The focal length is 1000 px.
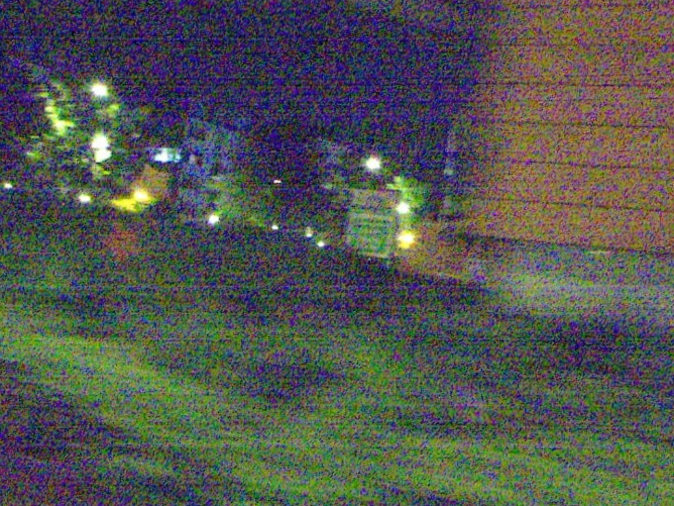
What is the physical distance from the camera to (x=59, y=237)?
10.2 meters

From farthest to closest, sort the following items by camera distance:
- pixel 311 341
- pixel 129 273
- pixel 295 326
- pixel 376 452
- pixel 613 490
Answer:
1. pixel 129 273
2. pixel 295 326
3. pixel 311 341
4. pixel 376 452
5. pixel 613 490

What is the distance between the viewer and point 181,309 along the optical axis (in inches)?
309

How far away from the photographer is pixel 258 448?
5.49m

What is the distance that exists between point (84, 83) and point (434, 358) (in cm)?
5352

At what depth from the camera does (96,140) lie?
184 feet

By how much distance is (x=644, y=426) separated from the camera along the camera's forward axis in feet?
19.3

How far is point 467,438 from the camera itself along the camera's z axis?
609 cm

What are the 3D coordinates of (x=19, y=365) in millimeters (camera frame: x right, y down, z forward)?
(-2121, 718, 6476)

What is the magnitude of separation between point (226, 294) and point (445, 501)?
3638 millimetres

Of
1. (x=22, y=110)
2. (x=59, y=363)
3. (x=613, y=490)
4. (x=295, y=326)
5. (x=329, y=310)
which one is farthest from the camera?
(x=22, y=110)

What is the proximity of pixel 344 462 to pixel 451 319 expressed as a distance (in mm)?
1902

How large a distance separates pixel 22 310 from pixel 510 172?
13.8 feet

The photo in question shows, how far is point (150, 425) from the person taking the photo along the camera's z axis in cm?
589

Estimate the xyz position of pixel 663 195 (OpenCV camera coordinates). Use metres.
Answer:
(2.41, -0.40, 7.66)

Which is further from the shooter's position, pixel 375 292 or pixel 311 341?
pixel 375 292

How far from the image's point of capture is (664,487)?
5.10 m

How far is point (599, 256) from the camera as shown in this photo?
8.04 m

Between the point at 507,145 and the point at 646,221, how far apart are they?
4.06ft

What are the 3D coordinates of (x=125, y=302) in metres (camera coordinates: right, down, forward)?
(-1.71, 0.39, 7.94)

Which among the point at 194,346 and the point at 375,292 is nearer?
the point at 194,346

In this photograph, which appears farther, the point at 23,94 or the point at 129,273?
the point at 23,94

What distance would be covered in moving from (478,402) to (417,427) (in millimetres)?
469
